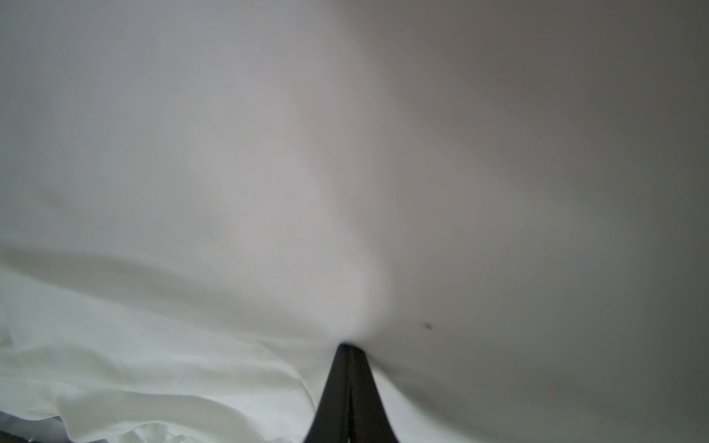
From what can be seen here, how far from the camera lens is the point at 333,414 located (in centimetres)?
6.4

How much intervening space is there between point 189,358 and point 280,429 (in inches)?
2.81

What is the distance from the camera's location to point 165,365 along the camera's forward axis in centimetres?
12.4

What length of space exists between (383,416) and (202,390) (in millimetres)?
116

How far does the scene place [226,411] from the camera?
151 mm

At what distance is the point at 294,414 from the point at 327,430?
86 millimetres

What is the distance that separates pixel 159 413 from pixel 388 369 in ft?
0.511

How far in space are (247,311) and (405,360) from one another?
6.0cm

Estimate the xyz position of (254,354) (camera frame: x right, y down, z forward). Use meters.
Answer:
(-0.043, 0.053, 0.107)

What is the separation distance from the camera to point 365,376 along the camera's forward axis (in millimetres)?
77

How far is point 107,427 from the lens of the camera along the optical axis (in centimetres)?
17.7

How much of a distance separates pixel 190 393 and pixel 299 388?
71 mm

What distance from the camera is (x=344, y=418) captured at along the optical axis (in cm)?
6.4

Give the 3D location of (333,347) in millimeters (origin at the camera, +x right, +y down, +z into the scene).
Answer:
(-8, 45, 97)

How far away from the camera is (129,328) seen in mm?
111

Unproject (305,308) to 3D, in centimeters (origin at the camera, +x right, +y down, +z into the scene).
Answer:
(-1.8, 2.9, 9.0)

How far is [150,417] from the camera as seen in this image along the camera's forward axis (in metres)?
0.157

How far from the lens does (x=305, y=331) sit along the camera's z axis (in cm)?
9.5
